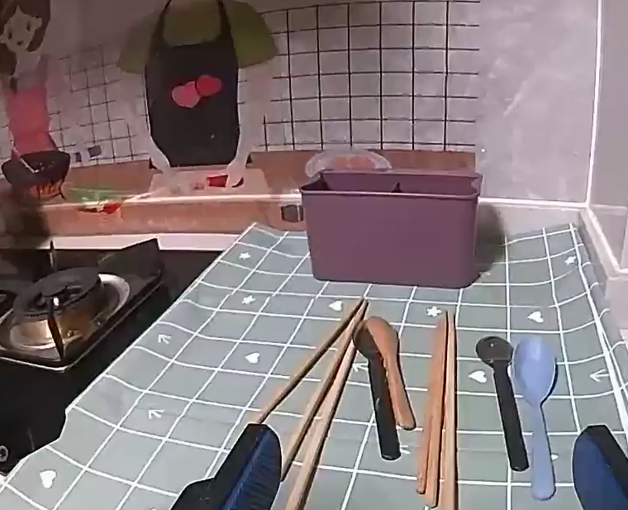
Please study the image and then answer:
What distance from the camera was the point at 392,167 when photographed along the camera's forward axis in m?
0.651

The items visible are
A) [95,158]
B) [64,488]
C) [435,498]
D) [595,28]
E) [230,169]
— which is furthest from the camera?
[95,158]

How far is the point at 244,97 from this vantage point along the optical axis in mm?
679

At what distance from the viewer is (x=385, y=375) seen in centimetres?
39.9

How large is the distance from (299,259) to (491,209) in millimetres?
250

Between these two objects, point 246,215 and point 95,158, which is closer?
point 246,215

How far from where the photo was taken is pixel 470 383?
1.246 feet

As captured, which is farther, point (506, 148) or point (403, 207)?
point (506, 148)

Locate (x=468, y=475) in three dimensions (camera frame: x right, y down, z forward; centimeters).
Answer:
(9.4, 14.0, 29.1)

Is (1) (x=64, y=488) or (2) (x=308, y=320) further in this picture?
(2) (x=308, y=320)

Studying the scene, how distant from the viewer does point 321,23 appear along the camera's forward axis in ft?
1.984

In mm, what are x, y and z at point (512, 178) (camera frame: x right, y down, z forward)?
(247, -99, 603)

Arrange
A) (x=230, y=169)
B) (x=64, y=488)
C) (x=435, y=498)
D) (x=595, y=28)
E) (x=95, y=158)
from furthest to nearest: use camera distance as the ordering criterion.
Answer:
1. (x=95, y=158)
2. (x=230, y=169)
3. (x=595, y=28)
4. (x=64, y=488)
5. (x=435, y=498)

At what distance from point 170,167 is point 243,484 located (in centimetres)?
72.3

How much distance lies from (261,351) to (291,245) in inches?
9.54

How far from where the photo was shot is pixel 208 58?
673 millimetres

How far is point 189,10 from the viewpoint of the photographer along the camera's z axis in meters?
0.652

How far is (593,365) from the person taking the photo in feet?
1.196

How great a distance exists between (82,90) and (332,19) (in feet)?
1.452

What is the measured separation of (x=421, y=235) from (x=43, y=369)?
415 mm

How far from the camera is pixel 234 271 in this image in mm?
615

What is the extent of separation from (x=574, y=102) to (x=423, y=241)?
0.264m

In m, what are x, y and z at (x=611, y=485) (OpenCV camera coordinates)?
(0.056, 0.045, 0.079)
